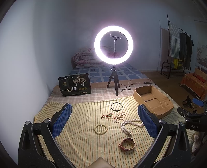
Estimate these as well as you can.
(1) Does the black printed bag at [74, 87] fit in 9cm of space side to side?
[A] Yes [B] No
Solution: [B] No
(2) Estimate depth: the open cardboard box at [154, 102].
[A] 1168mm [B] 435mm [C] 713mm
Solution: [B] 435mm
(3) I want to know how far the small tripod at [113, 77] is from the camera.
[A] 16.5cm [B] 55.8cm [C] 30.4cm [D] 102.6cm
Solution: [B] 55.8cm
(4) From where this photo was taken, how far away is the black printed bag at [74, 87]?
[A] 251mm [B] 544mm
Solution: [B] 544mm
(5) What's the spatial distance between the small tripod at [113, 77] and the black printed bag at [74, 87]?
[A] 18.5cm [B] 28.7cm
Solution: [B] 28.7cm
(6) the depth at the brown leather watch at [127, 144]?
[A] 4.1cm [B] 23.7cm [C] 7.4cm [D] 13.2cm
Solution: [B] 23.7cm
